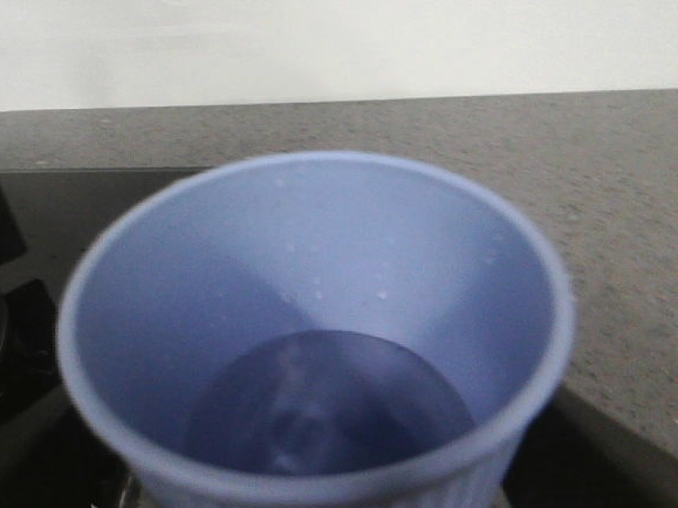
[request] Does the hand's line of travel pass the pale blue ribbed cup at (315, 274) at a distance of 3.3 centimeters or less? (Y/N)
[reply] Y
[request] The pale blue ribbed cup at (315, 274): still ahead of the fingertips after they advance 6 centimeters in the direction they face? (Y/N)
[reply] N
